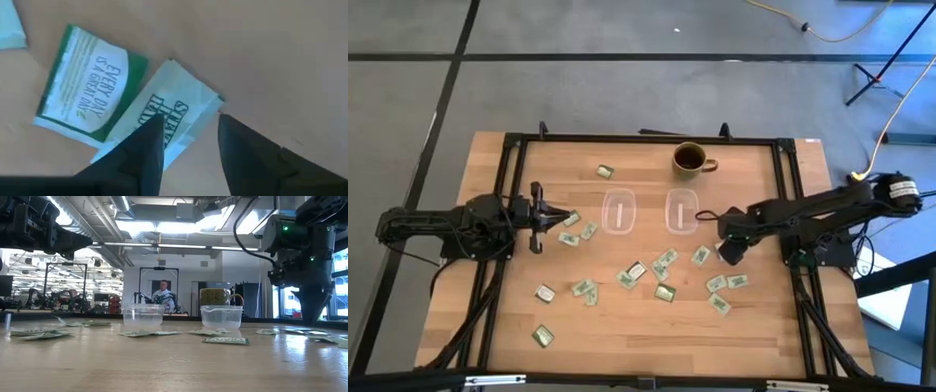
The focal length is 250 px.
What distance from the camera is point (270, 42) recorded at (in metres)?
0.114

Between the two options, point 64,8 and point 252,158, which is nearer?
point 252,158

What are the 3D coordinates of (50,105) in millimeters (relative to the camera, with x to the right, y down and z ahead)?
(-61, 3, 122)

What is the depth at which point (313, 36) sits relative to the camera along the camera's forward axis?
113mm

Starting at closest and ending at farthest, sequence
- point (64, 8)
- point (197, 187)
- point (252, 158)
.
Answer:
point (252, 158) → point (64, 8) → point (197, 187)

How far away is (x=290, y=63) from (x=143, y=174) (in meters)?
0.092

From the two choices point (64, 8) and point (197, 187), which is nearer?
point (64, 8)

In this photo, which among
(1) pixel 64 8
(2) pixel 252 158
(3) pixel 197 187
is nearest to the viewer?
(2) pixel 252 158

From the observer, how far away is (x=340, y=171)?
133 millimetres

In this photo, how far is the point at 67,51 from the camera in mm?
115

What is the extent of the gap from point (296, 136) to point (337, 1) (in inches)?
2.57

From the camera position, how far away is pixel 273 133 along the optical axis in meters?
0.127

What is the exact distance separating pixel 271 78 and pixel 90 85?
0.282 feet

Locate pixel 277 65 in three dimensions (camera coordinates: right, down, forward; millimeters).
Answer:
(48, -15, 117)

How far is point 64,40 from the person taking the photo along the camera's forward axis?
113 mm

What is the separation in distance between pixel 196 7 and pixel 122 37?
0.036m

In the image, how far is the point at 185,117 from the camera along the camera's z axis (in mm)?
125

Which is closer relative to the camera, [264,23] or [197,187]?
[264,23]

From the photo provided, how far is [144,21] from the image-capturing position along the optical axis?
0.369 ft

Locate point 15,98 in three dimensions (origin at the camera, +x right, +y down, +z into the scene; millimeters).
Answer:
(-80, 0, 124)

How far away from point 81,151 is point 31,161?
0.028 metres

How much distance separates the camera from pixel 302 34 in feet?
0.371

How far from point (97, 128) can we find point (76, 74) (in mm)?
29
